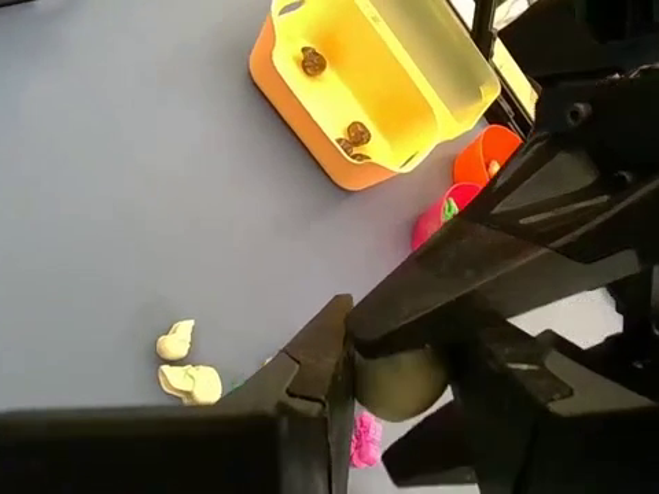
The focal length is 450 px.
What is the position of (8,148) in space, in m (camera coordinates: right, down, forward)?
(-0.165, -0.051, 0.235)

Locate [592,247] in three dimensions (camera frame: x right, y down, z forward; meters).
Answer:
(0.047, 0.000, 0.077)

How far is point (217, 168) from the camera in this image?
0.304 metres

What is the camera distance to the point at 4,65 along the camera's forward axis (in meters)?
0.247

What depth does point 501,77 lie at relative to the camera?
58.4cm

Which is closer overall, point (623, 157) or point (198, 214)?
point (623, 157)

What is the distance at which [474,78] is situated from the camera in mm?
466

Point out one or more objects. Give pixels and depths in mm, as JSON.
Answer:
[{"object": "cream trinket", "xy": [396, 382], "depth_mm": 83}]

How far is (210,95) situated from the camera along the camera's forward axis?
1.050 feet

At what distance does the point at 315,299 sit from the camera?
31.5cm

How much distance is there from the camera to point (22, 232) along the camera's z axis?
22.7 centimetres

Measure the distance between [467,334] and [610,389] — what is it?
0.084ft

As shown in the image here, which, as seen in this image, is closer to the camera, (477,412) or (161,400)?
(477,412)

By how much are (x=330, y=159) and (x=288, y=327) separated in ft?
0.427

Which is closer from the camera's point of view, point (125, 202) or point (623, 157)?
point (623, 157)

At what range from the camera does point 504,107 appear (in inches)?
21.39

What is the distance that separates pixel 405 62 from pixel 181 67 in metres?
0.180

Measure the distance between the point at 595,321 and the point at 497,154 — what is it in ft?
0.843
